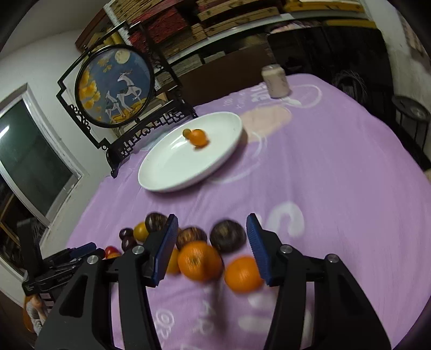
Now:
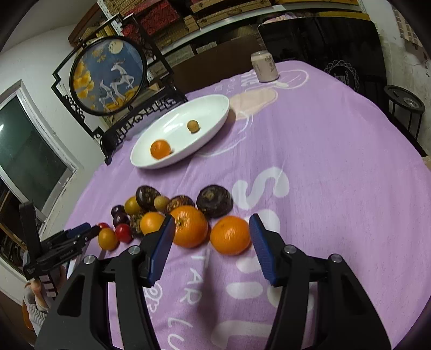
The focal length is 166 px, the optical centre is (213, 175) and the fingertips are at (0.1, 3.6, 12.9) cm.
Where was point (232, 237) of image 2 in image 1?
[245, 276]
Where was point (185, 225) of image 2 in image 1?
[198, 262]
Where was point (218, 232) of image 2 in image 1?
[232, 271]
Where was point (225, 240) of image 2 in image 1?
[238, 279]
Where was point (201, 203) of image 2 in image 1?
[215, 239]
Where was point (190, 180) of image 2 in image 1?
[201, 208]
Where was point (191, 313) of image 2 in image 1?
[203, 341]
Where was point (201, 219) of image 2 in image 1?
[215, 255]
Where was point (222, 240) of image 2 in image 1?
[236, 278]
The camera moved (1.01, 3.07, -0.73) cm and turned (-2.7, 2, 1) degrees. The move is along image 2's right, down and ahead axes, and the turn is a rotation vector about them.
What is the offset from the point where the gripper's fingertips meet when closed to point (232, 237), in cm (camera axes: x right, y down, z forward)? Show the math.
In image 1: (245, 276)
Lens distortion: too large to triangulate
Estimated depth ≈ 13.2 cm
Right of the camera ≈ 1.6 cm
Down from the camera ≈ 5.2 cm
Offset = (right, down, depth) - fingertips = (1.6, 5.2, 13.2) - (0.1, 3.6, 12.9) = (1.5, 1.6, 0.3) cm
Is that point where the fingertips would close? maybe
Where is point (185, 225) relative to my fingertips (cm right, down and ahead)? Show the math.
In image 1: (198, 262)
Lens distortion: too large to triangulate
Estimated depth ≈ 15.6 cm
Right of the camera = (x - centre x) * depth / focal length = (185 - 213) * 15.6 / 166 = -2.6 cm
Down from the camera = (y - centre y) * depth / focal length = (225 - 175) * 15.6 / 166 = 4.7 cm
Offset = (right, down, depth) - fingertips = (-2.6, 4.7, 15.6) - (0.1, 3.6, 12.9) = (-2.7, 1.1, 2.7) cm
Is that point where the fingertips would close? no
